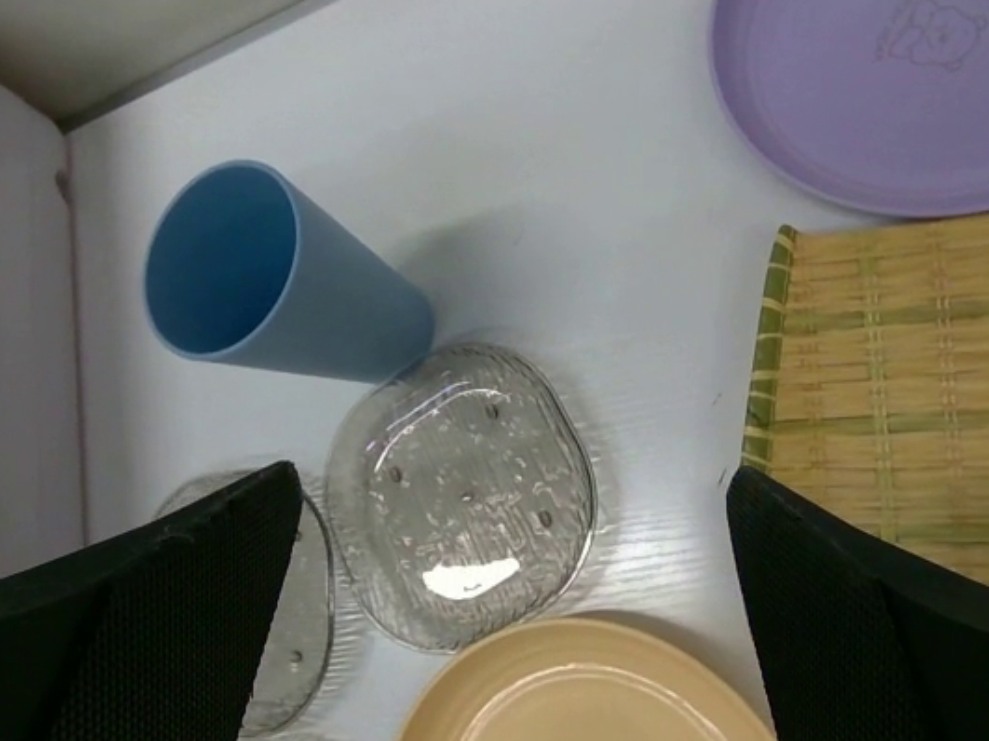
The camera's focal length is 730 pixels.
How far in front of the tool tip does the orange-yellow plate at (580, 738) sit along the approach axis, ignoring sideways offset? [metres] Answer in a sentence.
That'd be 0.009 m.
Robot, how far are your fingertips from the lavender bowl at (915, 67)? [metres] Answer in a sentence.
The gap is 0.300 m.
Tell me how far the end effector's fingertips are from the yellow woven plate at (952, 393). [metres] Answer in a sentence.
I'd put it at 0.223 m.
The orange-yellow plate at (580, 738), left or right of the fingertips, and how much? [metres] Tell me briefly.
0.024 m right, approximately.
